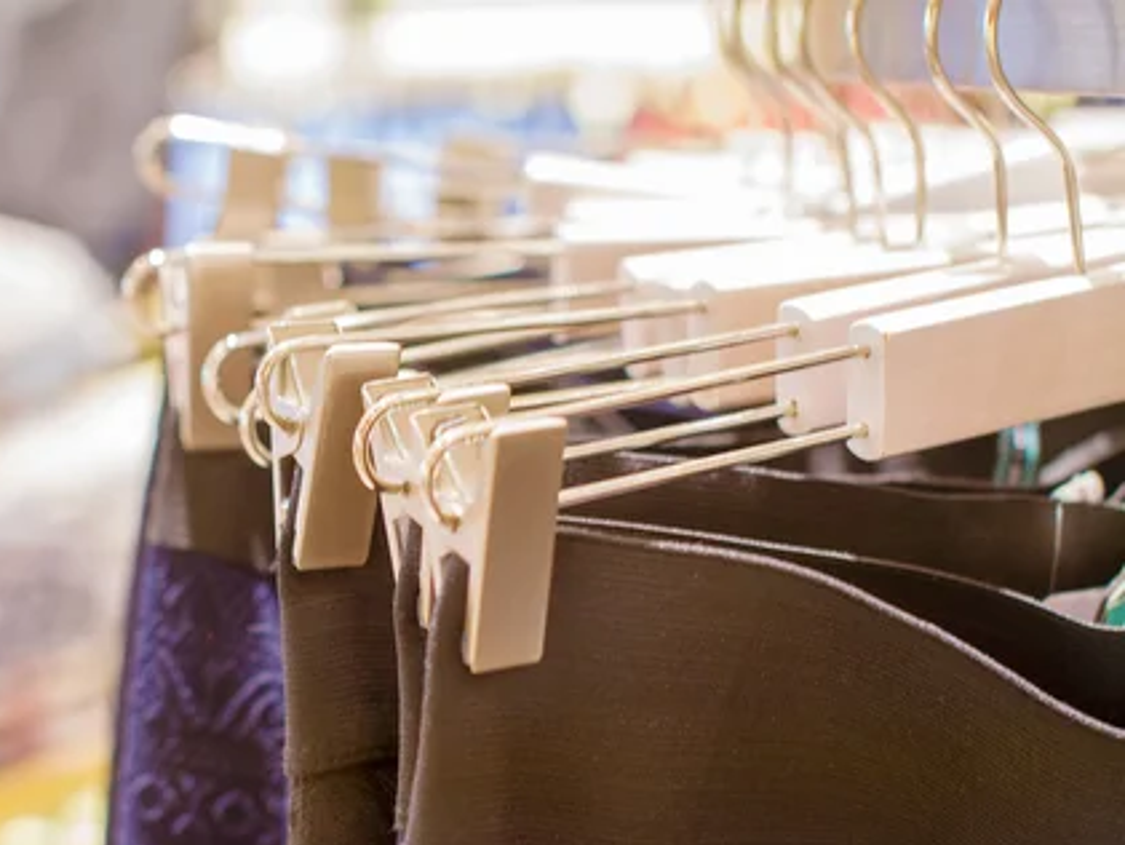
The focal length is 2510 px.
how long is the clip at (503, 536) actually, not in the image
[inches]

Estimated 2.1 in.

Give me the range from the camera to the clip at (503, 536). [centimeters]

Around 52.7 cm.

